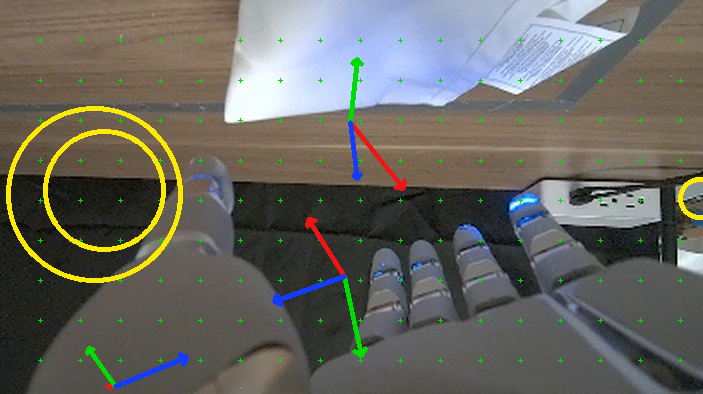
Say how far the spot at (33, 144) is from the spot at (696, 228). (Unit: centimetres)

177.9 cm.

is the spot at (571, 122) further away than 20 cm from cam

Yes.

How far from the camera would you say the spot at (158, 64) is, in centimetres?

28.3 cm.

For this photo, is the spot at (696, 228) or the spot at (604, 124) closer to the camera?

The spot at (604, 124).

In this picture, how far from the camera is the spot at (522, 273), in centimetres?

63.6 cm.

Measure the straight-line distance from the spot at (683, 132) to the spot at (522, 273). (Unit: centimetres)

32.5 cm.

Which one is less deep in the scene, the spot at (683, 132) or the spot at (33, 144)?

The spot at (683, 132).

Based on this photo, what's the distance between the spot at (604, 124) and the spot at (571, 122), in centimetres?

2.7 cm.

